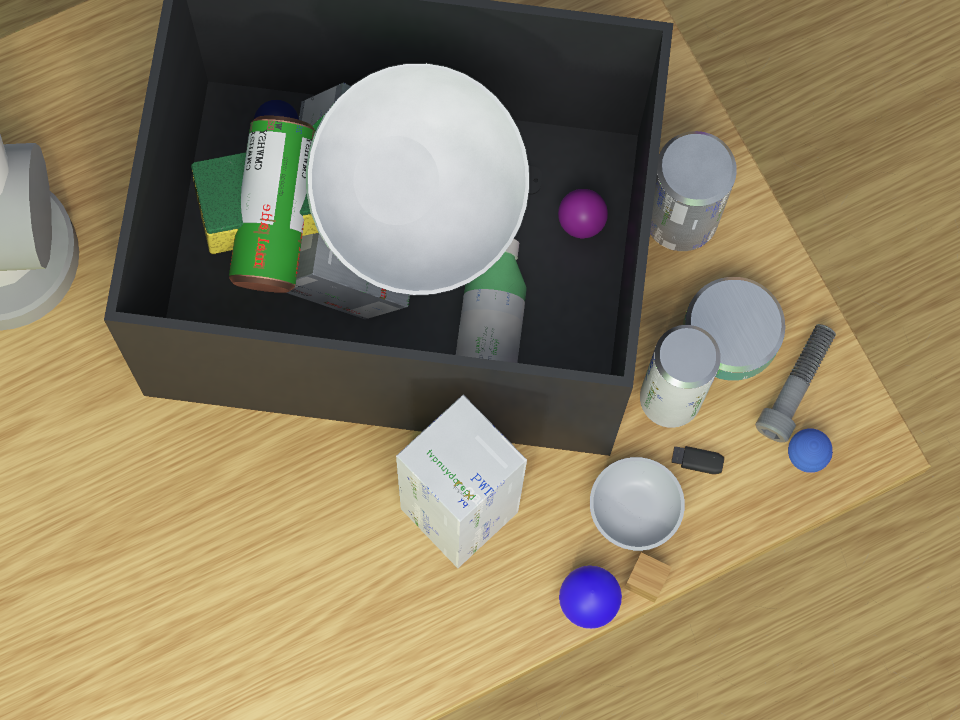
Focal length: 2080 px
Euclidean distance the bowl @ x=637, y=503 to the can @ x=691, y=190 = 27 cm.
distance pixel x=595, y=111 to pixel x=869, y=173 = 101 cm.
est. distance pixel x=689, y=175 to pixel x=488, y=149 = 17 cm.
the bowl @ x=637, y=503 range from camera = 175 cm.
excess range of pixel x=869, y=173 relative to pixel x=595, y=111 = 92 cm.
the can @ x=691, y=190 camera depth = 170 cm.
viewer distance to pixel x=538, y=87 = 177 cm.
